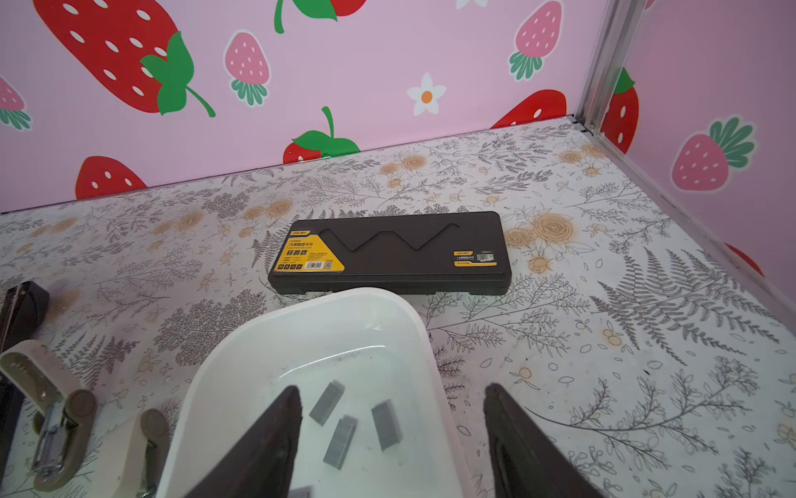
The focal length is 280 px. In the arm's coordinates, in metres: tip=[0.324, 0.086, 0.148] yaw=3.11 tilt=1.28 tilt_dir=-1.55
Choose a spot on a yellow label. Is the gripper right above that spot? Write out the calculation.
Yellow label: at (305, 255)
Going straight down, the gripper lands at: (422, 475)
Error right in the image ~ -0.113 m
Error up in the image ~ 0.181 m
Image right, in the arm's axes = (cos(yaw), sin(yaw)) = (cos(3.11), sin(3.11)) = (-1.000, 0.032)
Image up, in the arm's axes = (-sin(yaw), cos(yaw)) = (-0.032, -1.000)
Move = error right * image right + error up * image up = -0.113 * (-1.000, 0.032) + 0.181 * (-0.032, -1.000) = (0.107, -0.185) m
Goal = tip + move = (0.324, 0.086) + (0.107, -0.185) = (0.431, -0.099) m
Length of the move = sqrt(0.107**2 + (-0.185)**2) = 0.214 m
Lined up (within 0.02 m)? 0.214 >= 0.02, so no
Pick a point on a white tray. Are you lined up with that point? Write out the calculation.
White tray: at (352, 338)
Going straight down, the gripper lands at: (422, 475)
Error right in the image ~ -0.052 m
Error up in the image ~ 0.086 m
Image right, in the arm's axes = (cos(yaw), sin(yaw)) = (cos(3.11), sin(3.11)) = (-1.000, 0.032)
Image up, in the arm's axes = (-sin(yaw), cos(yaw)) = (-0.032, -1.000)
Move = error right * image right + error up * image up = -0.052 * (-1.000, 0.032) + 0.086 * (-0.032, -1.000) = (0.049, -0.088) m
Goal = tip + move = (0.324, 0.086) + (0.049, -0.088) = (0.373, -0.002) m
Length of the move = sqrt(0.049**2 + (-0.088)**2) = 0.101 m
Lined up (within 0.02 m)? 0.101 >= 0.02, so no
